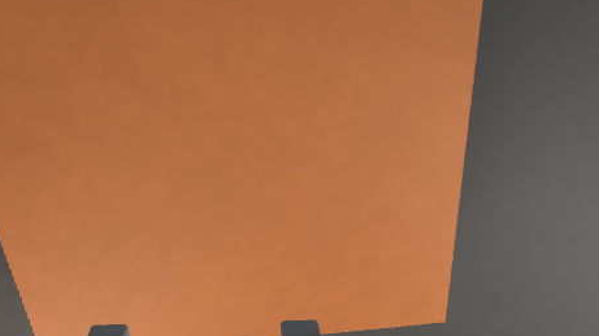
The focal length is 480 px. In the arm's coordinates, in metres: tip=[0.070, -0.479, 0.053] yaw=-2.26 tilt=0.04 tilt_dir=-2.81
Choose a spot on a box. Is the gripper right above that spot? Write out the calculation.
Box: pixel (212, 136)
Spot straight below the gripper: (213, 161)
Error right in the picture ~ 0.000 m
Error up in the picture ~ 0.011 m
Picture right, in the arm's axes = (cos(yaw), sin(yaw)) = (cos(-2.26), sin(-2.26)) = (-0.636, -0.772)
Picture up, in the arm's axes = (-sin(yaw), cos(yaw)) = (0.772, -0.636)
Move = error right * picture right + error up * picture up = 0.000 * (-0.636, -0.772) + 0.011 * (0.772, -0.636) = (0.008, -0.007) m
Goal = tip + move = (0.070, -0.479) + (0.008, -0.007) = (0.078, -0.486) m
Distance to move = sqrt(0.008**2 + (-0.007)**2) = 0.011 m
Lined up (within 0.02 m)? 0.011 < 0.02, so yes
